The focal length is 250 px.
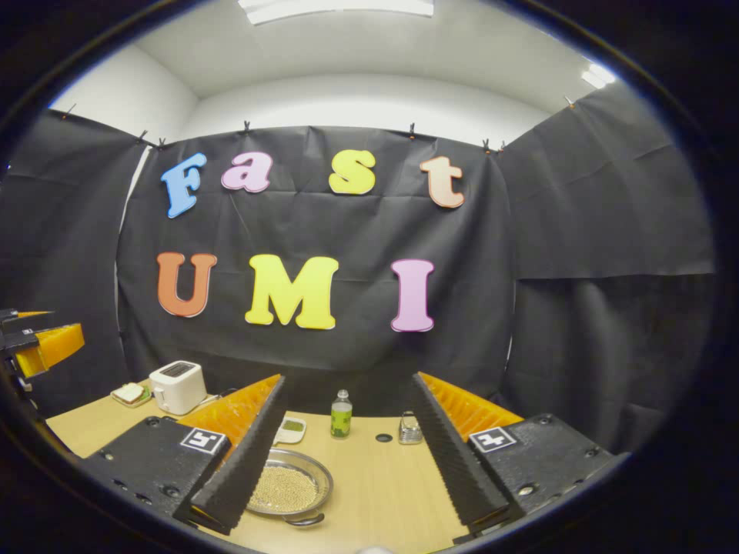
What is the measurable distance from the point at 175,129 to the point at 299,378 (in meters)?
1.747

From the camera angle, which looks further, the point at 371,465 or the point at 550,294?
the point at 550,294

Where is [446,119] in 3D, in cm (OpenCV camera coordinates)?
(46.3, -101.4, 108.9)

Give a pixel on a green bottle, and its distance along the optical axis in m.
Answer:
(340, 414), 0.599 m

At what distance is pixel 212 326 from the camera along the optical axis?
0.831 metres

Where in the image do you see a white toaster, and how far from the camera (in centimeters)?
[176, 385], 52.9 centimeters

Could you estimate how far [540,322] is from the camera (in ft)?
2.539

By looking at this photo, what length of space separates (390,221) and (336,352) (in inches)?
24.40

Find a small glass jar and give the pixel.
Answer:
(409,431)

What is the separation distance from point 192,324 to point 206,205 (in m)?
0.589

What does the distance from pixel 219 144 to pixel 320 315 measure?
1.079 metres

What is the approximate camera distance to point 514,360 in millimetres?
857

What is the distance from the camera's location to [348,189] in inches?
38.41

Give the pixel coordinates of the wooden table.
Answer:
[382, 492]

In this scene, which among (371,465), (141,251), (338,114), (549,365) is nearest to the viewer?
(371,465)

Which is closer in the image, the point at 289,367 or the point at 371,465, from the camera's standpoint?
the point at 371,465

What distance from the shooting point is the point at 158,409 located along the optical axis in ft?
1.512

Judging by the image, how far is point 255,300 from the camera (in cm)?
88.7

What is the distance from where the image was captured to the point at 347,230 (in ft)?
3.141

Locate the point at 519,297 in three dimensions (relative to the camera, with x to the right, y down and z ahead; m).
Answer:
(0.644, 0.093, 0.915)

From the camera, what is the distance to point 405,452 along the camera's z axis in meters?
0.554
